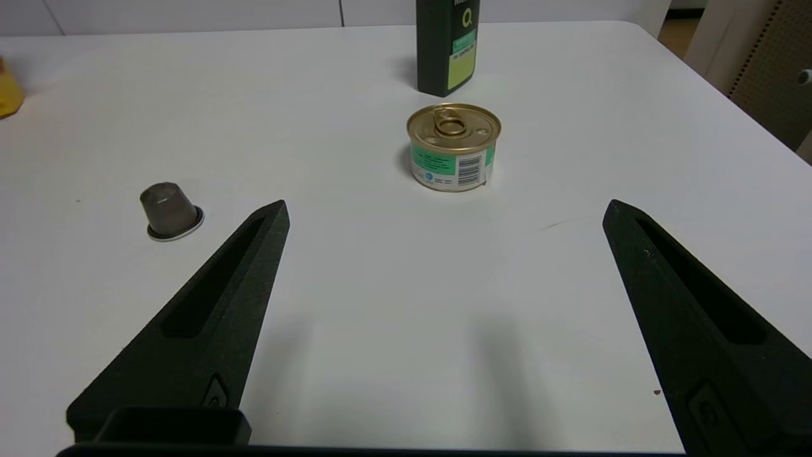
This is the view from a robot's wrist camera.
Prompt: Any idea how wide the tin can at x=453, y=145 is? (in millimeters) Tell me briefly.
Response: Probably around 59 mm.

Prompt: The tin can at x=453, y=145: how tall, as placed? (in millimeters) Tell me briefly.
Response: Its top is 40 mm up.

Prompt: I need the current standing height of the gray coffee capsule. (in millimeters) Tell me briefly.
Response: It stands 29 mm high.

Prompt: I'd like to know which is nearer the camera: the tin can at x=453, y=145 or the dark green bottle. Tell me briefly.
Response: The tin can, I think.

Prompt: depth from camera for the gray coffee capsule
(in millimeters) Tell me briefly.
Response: About 268 mm.

